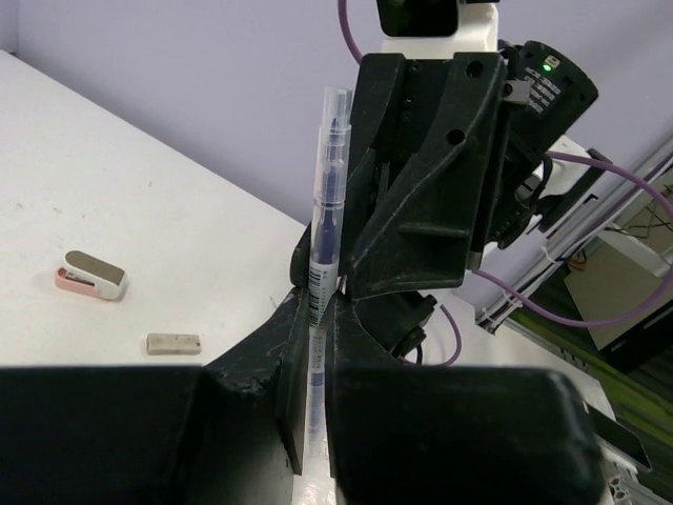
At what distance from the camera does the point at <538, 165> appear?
The z-distance from the camera to the point at <538, 165> is 10.2 in.
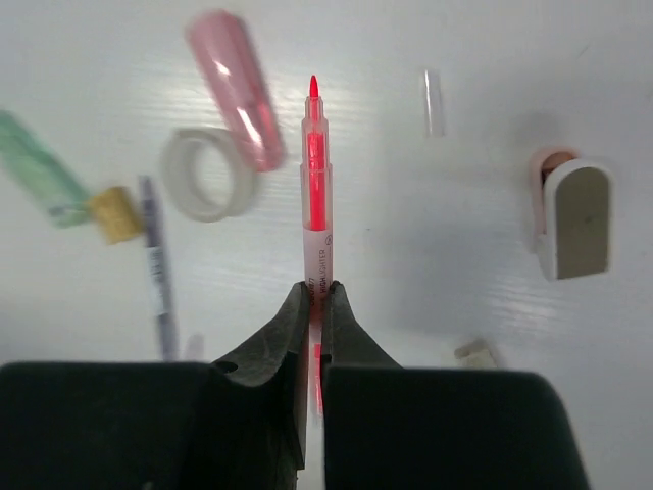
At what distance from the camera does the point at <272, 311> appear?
The z-distance from the camera to the point at <272, 311> is 10.4 in.
